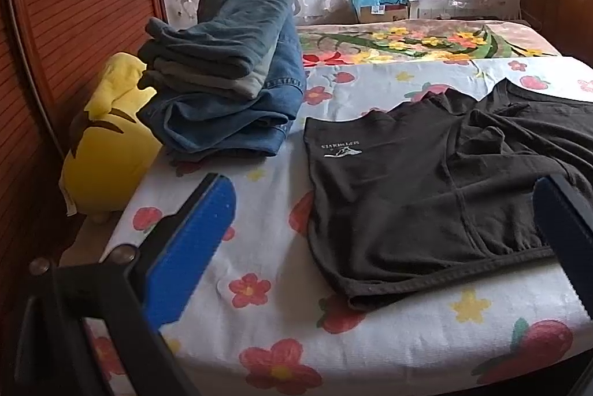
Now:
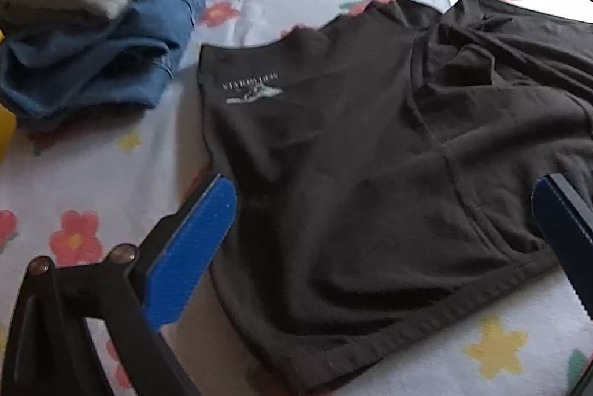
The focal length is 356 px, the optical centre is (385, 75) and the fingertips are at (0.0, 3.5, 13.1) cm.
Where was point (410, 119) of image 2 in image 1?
[441, 173]
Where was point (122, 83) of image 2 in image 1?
[255, 137]
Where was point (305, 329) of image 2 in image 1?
[359, 277]
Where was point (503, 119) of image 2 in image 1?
[501, 175]
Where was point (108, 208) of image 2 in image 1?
[241, 211]
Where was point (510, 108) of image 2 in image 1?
[508, 169]
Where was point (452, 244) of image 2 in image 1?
[453, 244]
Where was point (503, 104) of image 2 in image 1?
[504, 166]
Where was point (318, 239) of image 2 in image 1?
[376, 232]
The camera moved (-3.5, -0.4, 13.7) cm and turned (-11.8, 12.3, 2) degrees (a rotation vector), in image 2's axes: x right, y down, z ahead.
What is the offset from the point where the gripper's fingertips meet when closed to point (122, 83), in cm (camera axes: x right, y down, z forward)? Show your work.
Same point in image 1: (255, 137)
Lens distortion: too large to triangulate
Depth ≈ 19.3 cm
Right of the camera ≈ -17.8 cm
Down from the camera ≈ 0.5 cm
Offset = (right, down, depth) - fingertips = (-17.8, 0.5, 19.3) - (0.0, 3.5, 13.1) = (-17.8, -3.0, 6.2) cm
Between the fingers? no
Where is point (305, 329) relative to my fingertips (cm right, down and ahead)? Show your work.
Same point in image 1: (359, 277)
Lens distortion: too large to triangulate
Depth ≈ 12.1 cm
Right of the camera ≈ -3.4 cm
Down from the camera ≈ 10.9 cm
Offset = (right, down, depth) - fingertips = (-3.4, 10.9, 12.1) - (0.0, 3.5, 13.1) = (-3.4, 7.4, -1.0) cm
Between the fingers? no
